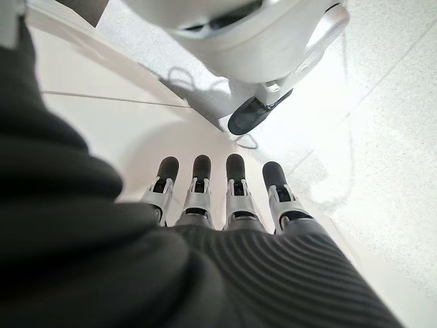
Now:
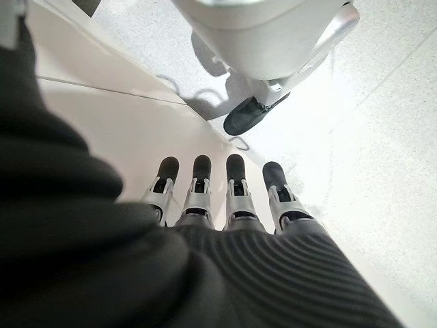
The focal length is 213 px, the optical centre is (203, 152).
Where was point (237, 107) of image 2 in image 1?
[240, 107]
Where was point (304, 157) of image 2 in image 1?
[310, 154]
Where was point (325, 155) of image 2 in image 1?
[331, 151]
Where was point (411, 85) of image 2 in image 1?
[416, 77]
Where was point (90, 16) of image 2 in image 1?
[94, 26]
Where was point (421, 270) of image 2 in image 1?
[435, 263]
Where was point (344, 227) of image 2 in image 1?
[354, 222]
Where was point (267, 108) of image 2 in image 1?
[270, 107]
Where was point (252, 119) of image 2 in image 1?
[256, 118]
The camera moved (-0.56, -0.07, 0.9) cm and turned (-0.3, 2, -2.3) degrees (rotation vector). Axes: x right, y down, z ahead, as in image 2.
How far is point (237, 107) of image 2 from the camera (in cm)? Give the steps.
In image 1: (240, 107)
Lens distortion: small
Without the rotation = (240, 107) rotated by (0.3, -2, 2.3) degrees = (234, 107)
Parallax in x = 234 − 237 = -3 px, too small to triangulate
Estimated depth ≈ 52.2 cm
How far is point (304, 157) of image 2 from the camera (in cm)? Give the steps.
In image 1: (310, 154)
Lens distortion: small
Without the rotation = (310, 154) rotated by (0.3, -2, 2.3) degrees = (301, 157)
Parallax in x = 301 − 304 = -3 px, too small to triangulate
Estimated depth ≈ 52.0 cm
